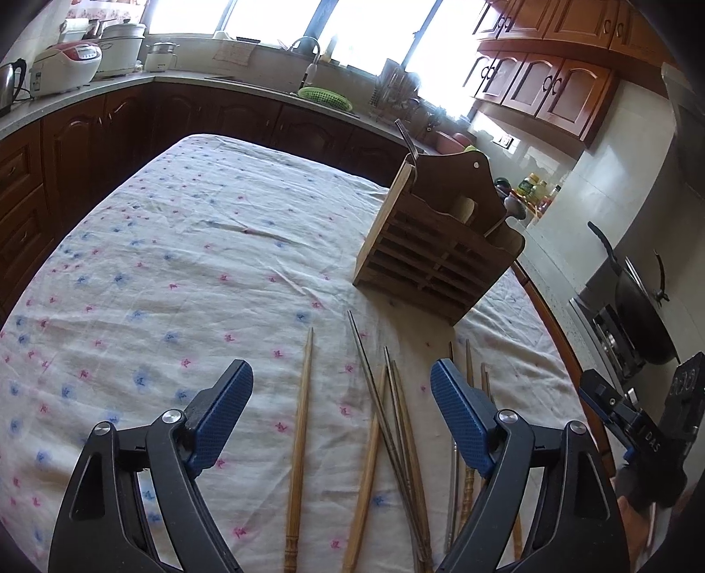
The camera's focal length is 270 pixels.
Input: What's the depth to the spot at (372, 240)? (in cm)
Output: 27.5 centimetres.
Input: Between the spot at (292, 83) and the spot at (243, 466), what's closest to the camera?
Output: The spot at (243, 466).
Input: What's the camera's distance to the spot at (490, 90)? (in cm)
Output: 106.8 centimetres.
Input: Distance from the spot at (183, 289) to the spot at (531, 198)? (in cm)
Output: 139.5 centimetres.
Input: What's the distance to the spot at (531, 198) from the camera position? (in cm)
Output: 101.0 centimetres.
